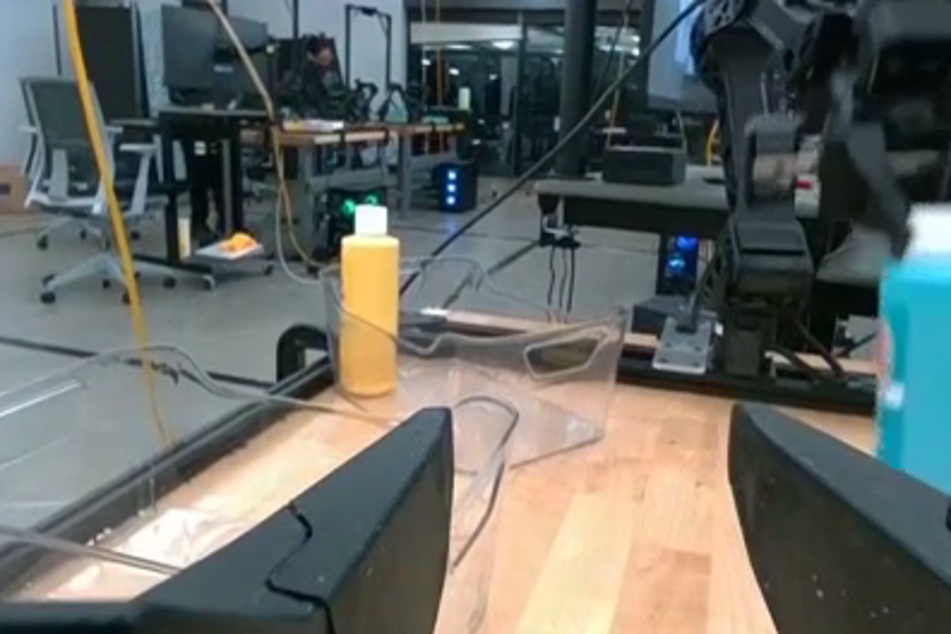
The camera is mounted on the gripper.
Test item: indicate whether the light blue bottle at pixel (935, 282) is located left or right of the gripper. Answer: right
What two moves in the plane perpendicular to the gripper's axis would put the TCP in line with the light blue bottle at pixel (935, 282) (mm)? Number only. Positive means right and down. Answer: 195, 68
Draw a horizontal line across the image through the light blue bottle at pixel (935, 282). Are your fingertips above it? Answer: no
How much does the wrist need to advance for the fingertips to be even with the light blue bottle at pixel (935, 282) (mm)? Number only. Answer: 262
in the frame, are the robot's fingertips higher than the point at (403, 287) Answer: no
